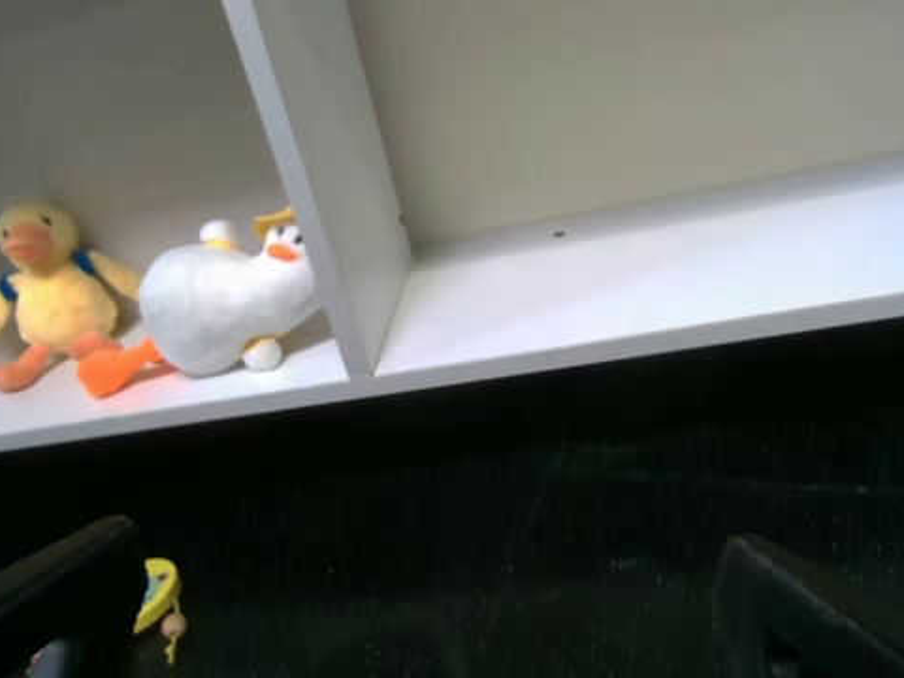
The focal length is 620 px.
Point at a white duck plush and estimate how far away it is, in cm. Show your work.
Position in the image: (225, 300)
Edge pixels: (181, 248), (204, 376)
Apparent span = √((204 − 181)² + (376 − 248)²) = 130 px
Real span ≈ 7.6 cm
Distance = focal length × real span ÷ apparent span = 620 × 7.6 ÷ 130 = 36.2 cm
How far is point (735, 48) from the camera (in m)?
0.427
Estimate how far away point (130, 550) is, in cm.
9.2
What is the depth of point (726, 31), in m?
0.422
